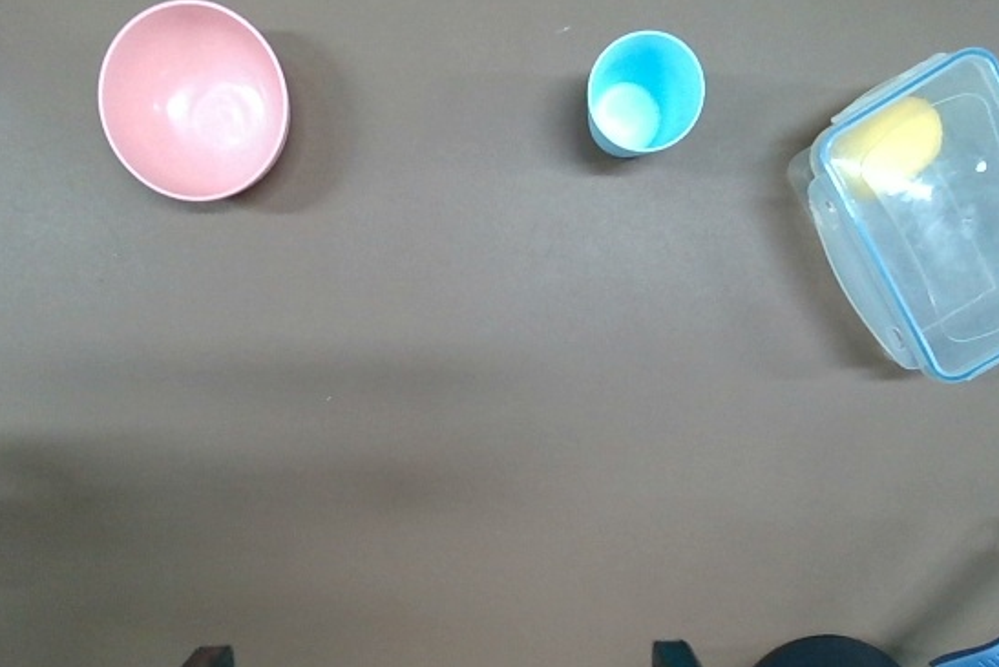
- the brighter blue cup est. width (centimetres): 8.4
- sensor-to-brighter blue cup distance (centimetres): 52.0
